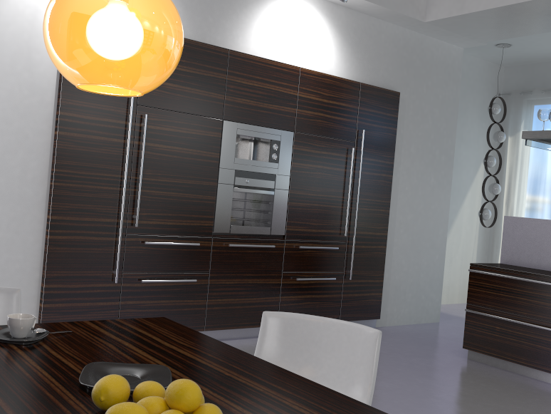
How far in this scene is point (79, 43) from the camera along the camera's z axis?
1466 millimetres

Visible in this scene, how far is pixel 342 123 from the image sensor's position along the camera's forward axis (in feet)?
20.3

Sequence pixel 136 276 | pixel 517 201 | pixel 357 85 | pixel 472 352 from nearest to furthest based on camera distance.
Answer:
pixel 136 276
pixel 472 352
pixel 357 85
pixel 517 201

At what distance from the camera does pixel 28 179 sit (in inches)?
173

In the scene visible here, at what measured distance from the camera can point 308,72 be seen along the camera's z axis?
5880 millimetres

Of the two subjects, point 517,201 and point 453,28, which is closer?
point 453,28

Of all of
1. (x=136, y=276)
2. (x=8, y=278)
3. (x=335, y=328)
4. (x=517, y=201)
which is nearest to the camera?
(x=335, y=328)

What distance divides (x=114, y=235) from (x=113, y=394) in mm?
3524

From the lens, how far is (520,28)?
6.47m

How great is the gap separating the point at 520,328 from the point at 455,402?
1.26m

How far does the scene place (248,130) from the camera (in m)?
5.50

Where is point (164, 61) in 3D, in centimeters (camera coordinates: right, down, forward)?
(-28, -36, 156)

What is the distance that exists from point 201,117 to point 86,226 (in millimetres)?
1306

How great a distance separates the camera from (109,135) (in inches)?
185

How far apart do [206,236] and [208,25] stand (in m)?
1.77

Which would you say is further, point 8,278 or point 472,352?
point 472,352

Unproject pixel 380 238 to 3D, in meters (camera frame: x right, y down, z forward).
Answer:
(1.09, 0.33, 6.65)

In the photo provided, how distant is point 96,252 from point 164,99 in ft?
4.30

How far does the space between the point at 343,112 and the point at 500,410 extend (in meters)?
3.07

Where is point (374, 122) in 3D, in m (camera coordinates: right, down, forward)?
(1.00, -0.86, 6.47)

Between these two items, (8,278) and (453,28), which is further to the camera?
(453,28)

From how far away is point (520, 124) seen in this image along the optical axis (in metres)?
9.15

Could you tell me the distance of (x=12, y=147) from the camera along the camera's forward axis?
4.32 meters
